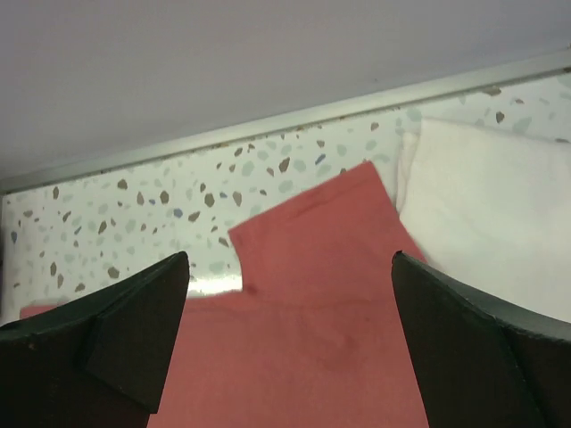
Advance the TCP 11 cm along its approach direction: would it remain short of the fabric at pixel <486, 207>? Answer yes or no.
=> Yes.
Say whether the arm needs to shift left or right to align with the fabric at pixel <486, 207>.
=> Right.
